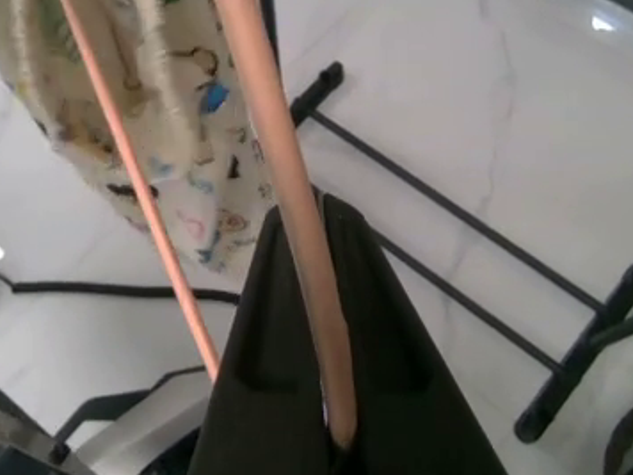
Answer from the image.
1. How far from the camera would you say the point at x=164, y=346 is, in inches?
41.8 in
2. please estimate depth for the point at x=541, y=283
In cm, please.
111.4 cm
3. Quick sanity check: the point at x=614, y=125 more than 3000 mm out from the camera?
no
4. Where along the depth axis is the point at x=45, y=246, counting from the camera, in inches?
44.5 in
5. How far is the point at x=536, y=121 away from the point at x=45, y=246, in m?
1.050 m
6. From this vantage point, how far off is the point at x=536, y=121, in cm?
124.7 cm
